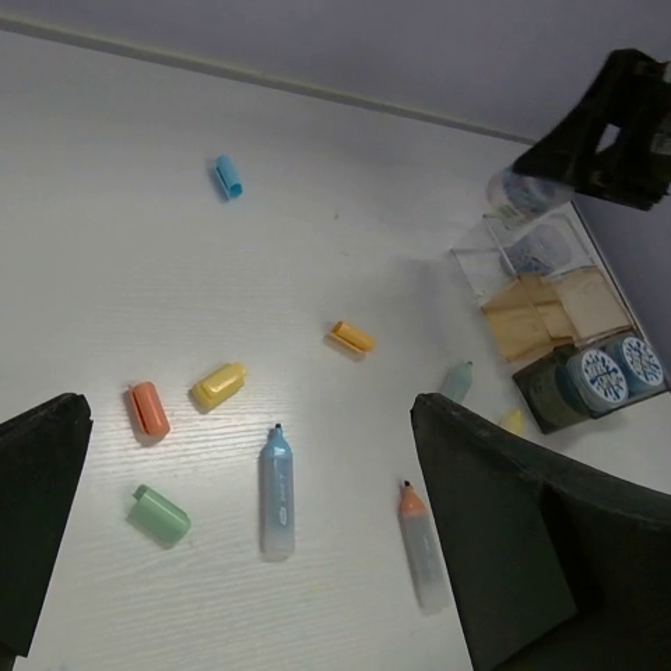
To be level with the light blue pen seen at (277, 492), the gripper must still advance 9.4 centimetres.
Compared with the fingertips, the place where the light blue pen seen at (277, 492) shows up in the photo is lower.
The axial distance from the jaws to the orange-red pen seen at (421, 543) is 7.4 centimetres.
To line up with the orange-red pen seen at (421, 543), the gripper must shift right.
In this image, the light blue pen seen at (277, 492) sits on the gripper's right.
